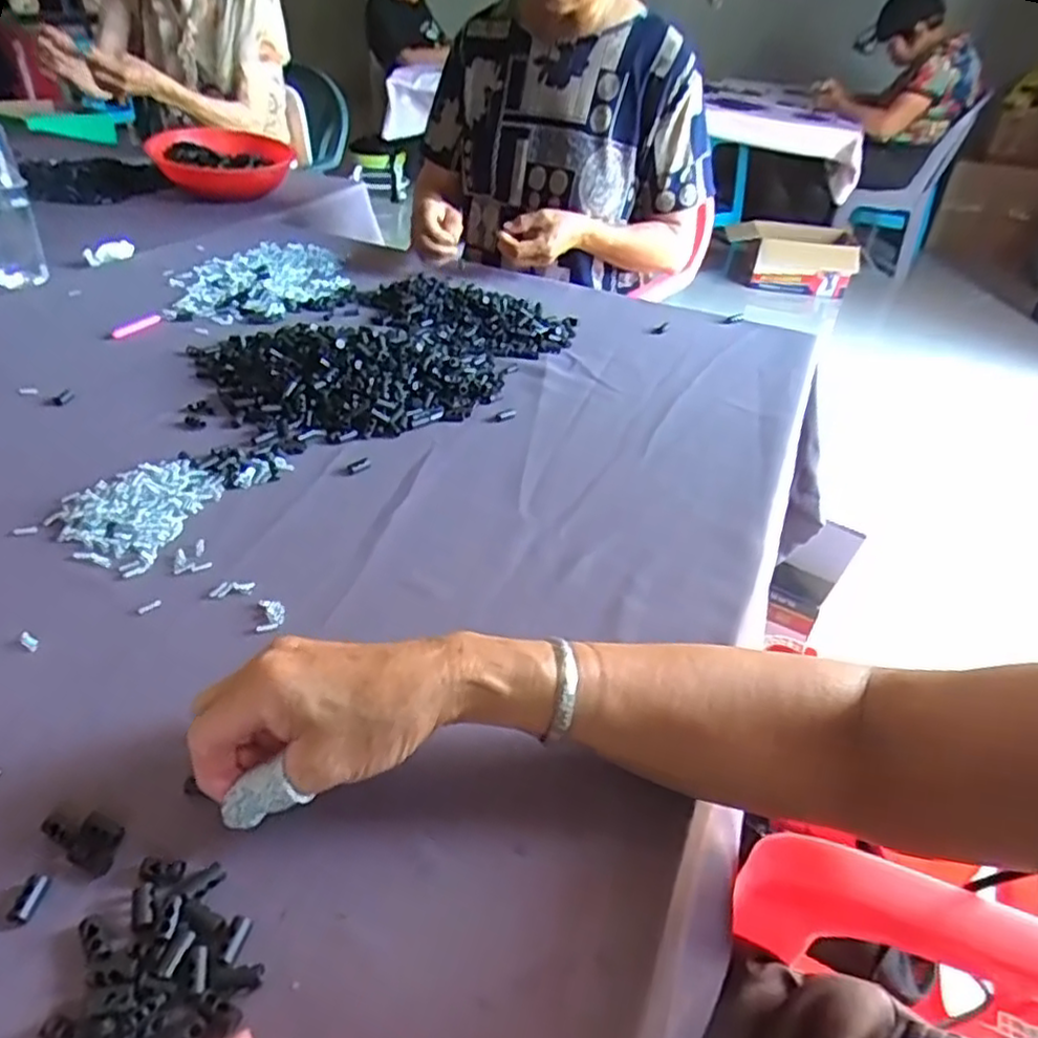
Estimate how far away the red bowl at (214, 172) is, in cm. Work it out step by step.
Endpoints: (143, 146), (291, 169)
Actual size ~ 26.2 cm
Apparent size = sqrt((291 - 143)**2 + (169 - 146)**2) = 150 px
Focal length ~ 720 px
Distance = focal length * actual size / apparent size = 720 * 26.2 / 150 = 125.8 cm
